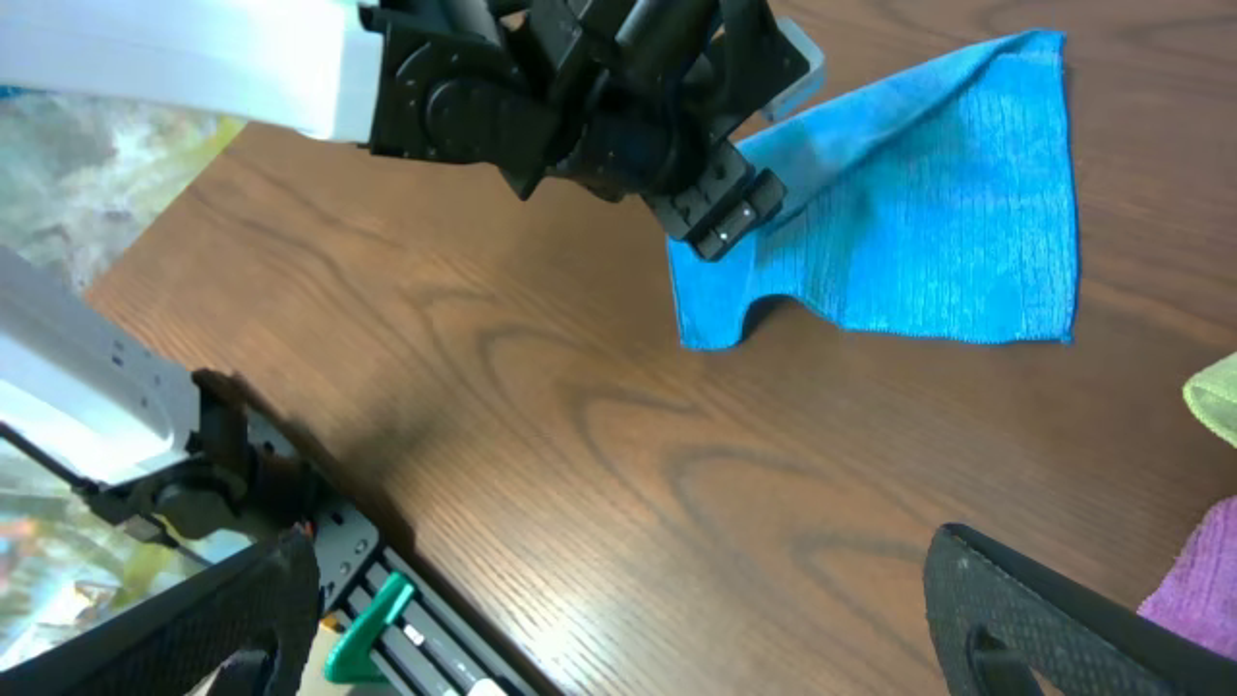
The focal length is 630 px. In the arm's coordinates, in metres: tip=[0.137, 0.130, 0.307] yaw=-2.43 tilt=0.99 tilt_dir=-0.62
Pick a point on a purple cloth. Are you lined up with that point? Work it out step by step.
Purple cloth: pixel (1191, 606)
Where the gripper would land if lowered straight down: (802, 671)
Offset right in the picture ≈ 0.189 m
Offset up in the picture ≈ 0.027 m
Picture right, in the arm's axes = (cos(yaw), sin(yaw)) = (cos(-2.43), sin(-2.43)) = (-0.757, -0.653)
Picture up, in the arm's axes = (-sin(yaw), cos(yaw)) = (0.653, -0.757)
Move = offset right × picture right + offset up × picture up = 0.189 × (-0.757, -0.653) + 0.027 × (0.653, -0.757) = (-0.125, -0.144) m
Goal = tip + move = (0.137, 0.130) + (-0.125, -0.144) = (0.012, -0.014) m
Distance to move = √((-0.125)² + (-0.144)²) = 0.191 m
Lined up (within 0.02 m)? 0.191 ≥ 0.02, so no
